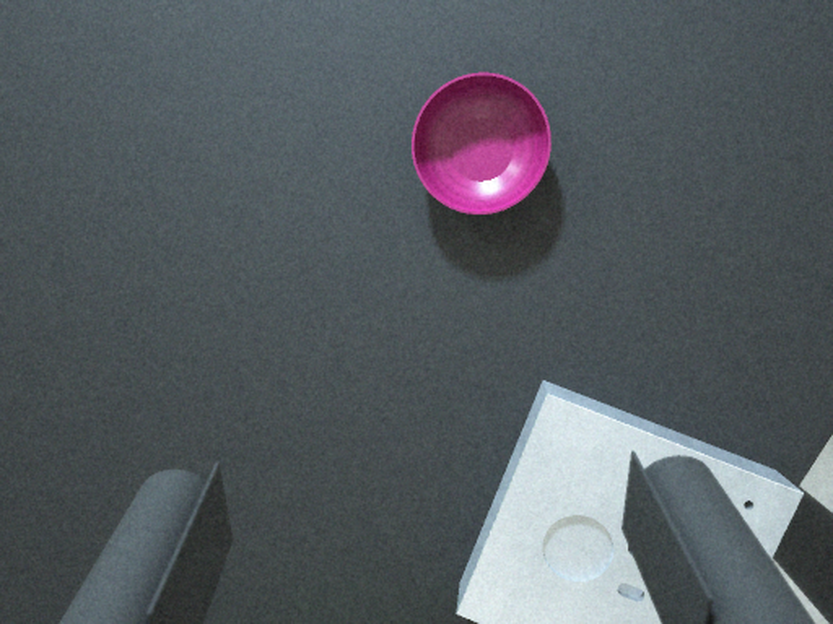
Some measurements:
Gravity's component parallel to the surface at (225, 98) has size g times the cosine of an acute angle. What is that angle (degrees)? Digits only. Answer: 90
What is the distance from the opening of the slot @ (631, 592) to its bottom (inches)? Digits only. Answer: 0.2
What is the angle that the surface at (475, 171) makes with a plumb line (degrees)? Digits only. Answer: 89
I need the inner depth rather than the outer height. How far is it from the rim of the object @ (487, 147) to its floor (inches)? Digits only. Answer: 0.9
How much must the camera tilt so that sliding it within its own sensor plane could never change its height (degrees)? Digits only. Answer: 10
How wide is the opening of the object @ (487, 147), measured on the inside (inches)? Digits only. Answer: 3.0
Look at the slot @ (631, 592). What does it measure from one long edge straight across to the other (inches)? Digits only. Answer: 0.3
